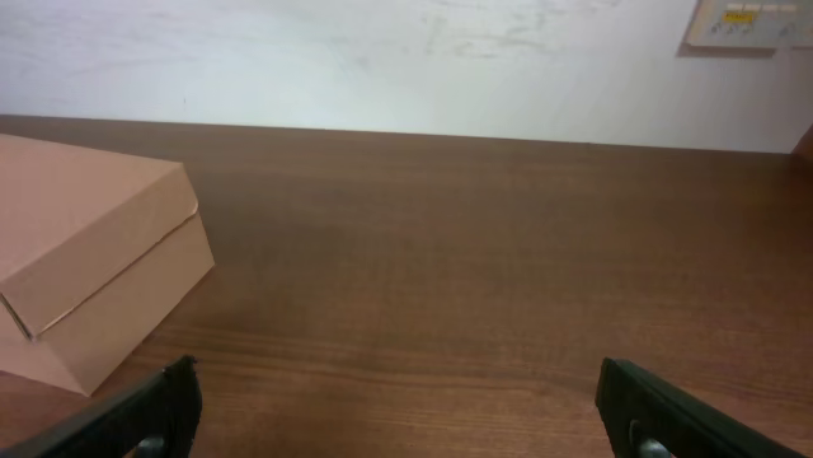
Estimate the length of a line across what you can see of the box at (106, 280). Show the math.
True span: about 16.0 cm
Edge pixels: (106, 153), (106, 375)
Span in the image = 375 - 153 = 222 px
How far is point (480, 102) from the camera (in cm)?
58.5
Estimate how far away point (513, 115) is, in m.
0.593
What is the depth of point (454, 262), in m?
0.377
